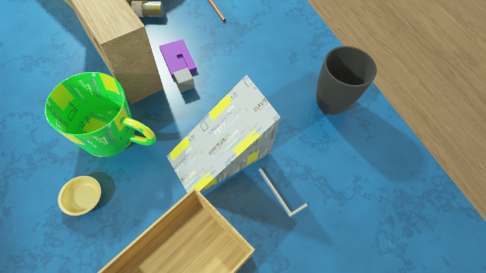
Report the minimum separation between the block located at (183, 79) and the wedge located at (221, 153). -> 8 centimetres
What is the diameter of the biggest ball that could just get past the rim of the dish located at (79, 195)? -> 4 centimetres
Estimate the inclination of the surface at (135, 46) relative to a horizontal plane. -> 90°
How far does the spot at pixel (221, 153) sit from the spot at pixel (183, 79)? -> 15 centimetres
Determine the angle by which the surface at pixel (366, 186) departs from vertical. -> 90°
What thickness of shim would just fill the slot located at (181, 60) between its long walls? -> 1 centimetre
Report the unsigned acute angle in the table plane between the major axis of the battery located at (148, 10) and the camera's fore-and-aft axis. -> 85°
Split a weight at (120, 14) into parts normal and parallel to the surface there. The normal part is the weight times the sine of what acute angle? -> 90°
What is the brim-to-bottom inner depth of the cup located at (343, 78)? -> 8 centimetres
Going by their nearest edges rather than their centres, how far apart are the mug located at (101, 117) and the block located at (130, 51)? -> 1 centimetre
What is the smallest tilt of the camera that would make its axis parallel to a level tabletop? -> 62°
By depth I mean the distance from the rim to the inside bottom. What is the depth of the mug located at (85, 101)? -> 8 centimetres
